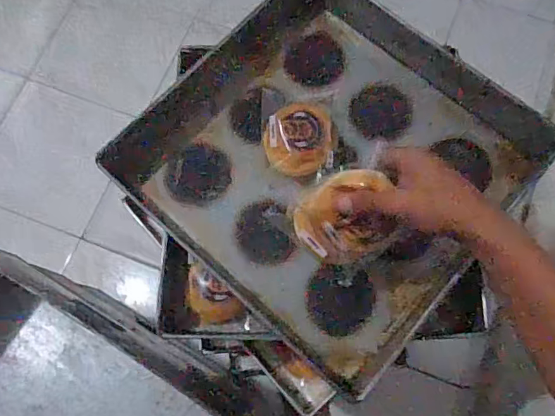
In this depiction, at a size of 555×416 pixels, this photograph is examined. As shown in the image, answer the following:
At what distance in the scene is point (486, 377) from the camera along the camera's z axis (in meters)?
0.49

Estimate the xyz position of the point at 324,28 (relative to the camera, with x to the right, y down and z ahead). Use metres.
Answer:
(0.069, -0.264, 0.701)

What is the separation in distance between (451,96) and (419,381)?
14.99 inches

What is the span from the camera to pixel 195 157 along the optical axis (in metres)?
0.65

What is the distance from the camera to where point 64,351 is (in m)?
0.84

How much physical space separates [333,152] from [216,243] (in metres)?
0.20

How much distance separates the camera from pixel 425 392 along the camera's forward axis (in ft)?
1.74

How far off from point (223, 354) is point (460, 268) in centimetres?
32.3

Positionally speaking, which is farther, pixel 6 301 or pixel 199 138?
pixel 6 301

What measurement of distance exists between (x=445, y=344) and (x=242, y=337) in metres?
0.26

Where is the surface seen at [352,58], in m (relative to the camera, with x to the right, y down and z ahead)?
(0.111, -0.221, 0.706)

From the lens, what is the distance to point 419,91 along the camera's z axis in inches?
26.96

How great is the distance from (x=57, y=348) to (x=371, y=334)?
57.0cm

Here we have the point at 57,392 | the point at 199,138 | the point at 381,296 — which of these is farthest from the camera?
the point at 57,392

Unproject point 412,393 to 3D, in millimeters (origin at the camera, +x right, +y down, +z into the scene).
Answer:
(151, 208, 536)

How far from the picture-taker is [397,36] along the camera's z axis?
2.250 ft

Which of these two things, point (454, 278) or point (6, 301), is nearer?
point (454, 278)

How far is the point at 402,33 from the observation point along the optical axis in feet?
2.24

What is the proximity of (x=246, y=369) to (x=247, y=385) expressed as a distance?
0.02 metres

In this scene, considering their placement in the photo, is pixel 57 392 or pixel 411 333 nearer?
pixel 411 333

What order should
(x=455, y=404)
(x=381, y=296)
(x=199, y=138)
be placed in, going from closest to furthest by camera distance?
(x=455, y=404)
(x=381, y=296)
(x=199, y=138)

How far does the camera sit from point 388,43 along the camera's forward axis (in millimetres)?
691

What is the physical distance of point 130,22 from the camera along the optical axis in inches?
62.87
